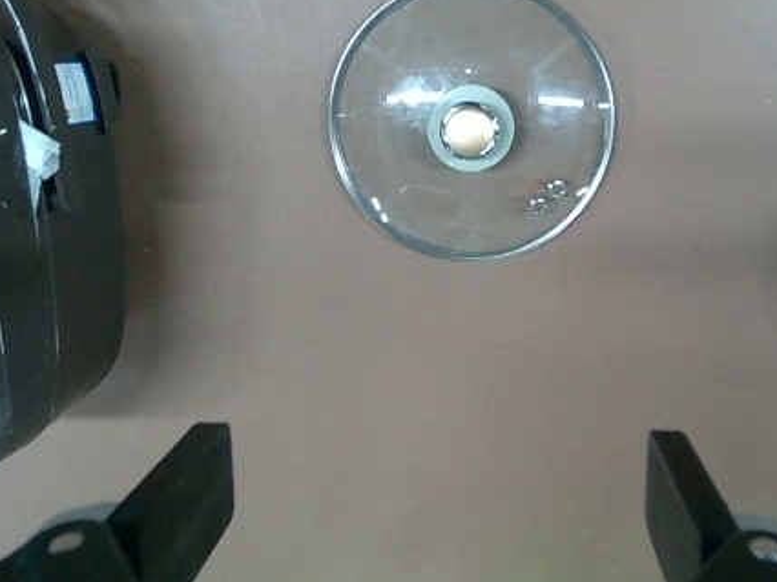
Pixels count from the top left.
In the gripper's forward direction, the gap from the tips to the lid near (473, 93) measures 408 mm.
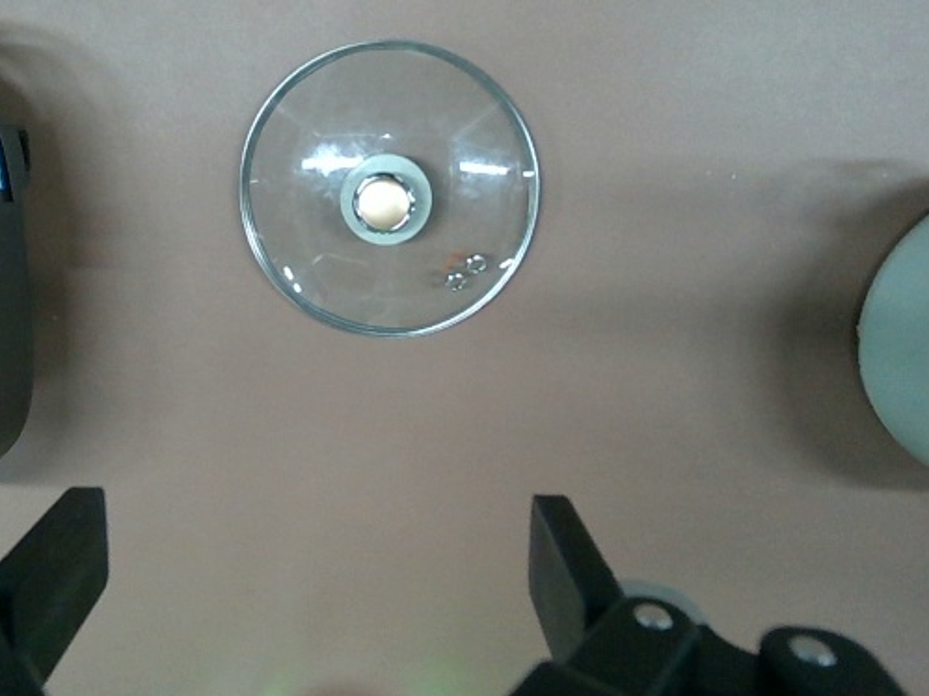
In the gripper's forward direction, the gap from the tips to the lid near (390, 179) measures 375 mm.
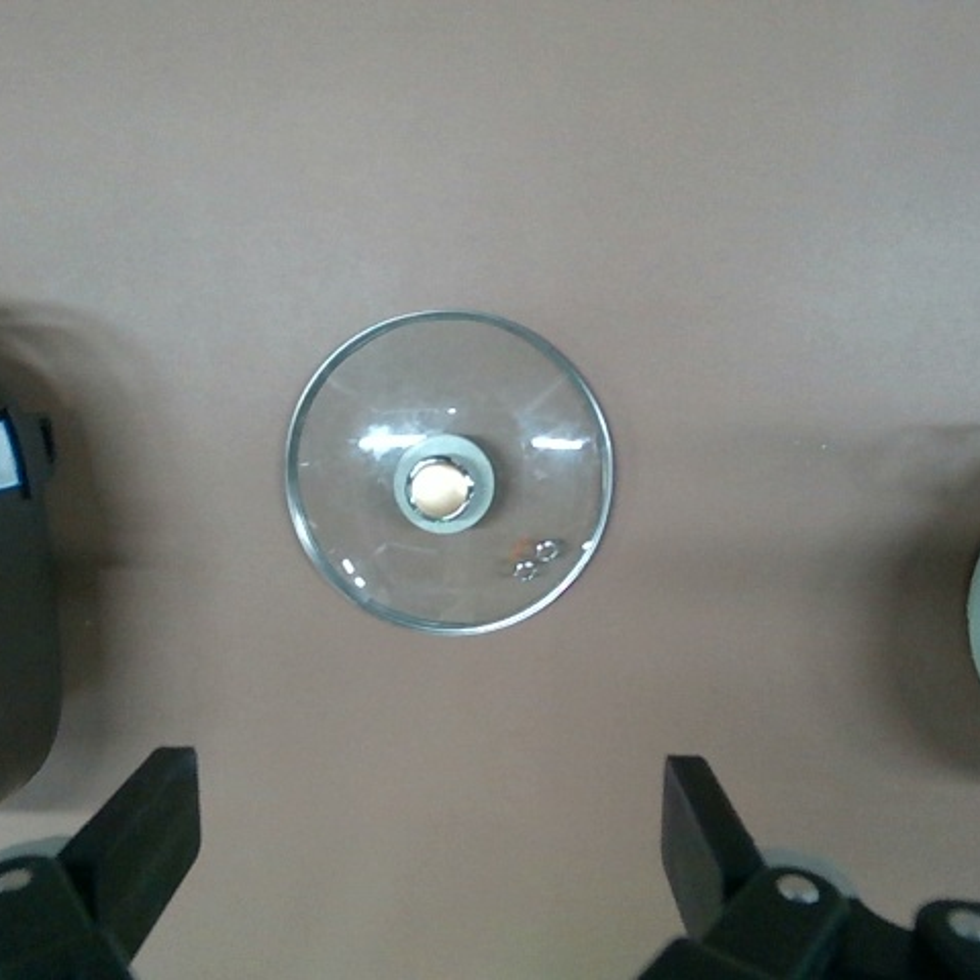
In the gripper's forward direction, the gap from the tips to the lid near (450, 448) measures 385 mm.
